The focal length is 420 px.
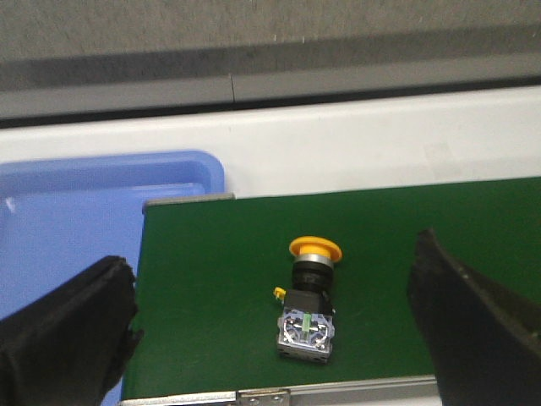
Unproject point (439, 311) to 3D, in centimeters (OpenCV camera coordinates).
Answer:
(4.0, 3.0, 9.9)

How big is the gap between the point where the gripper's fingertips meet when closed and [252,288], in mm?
189

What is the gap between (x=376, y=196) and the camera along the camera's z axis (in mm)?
343

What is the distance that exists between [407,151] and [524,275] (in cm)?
18.8

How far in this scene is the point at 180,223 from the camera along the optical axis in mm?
331

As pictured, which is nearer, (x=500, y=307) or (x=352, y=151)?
(x=500, y=307)

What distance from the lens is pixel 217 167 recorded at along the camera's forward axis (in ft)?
1.327

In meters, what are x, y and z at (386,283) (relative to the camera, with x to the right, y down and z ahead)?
(0.083, 0.070, 0.301)

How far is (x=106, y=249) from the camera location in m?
0.390

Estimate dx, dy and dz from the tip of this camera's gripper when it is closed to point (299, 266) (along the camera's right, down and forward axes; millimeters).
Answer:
(21, 25, 181)

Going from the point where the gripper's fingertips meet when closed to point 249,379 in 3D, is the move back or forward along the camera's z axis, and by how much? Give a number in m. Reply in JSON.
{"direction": "forward", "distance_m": 0.150}

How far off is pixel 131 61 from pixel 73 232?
7.00 inches

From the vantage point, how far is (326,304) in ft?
0.926

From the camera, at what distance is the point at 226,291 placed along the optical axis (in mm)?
300

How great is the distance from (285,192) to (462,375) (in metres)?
0.339

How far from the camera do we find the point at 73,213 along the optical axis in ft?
1.354

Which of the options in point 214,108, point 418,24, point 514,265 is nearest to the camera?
point 514,265

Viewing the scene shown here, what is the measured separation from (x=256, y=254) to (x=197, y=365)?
8.6 cm

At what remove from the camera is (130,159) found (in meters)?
0.411

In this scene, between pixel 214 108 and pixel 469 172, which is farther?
pixel 214 108

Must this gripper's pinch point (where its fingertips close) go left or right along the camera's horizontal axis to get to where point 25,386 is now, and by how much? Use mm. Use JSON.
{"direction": "left", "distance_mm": 39}

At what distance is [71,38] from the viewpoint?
42.4cm

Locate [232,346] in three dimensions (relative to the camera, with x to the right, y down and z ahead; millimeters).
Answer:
(-26, 106, 278)

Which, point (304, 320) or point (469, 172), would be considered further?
point (469, 172)

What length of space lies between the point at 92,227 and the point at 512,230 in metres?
0.366

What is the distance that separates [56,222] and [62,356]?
0.369m

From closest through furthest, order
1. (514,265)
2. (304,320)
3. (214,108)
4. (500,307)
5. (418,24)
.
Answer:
(500,307) → (304,320) → (514,265) → (418,24) → (214,108)
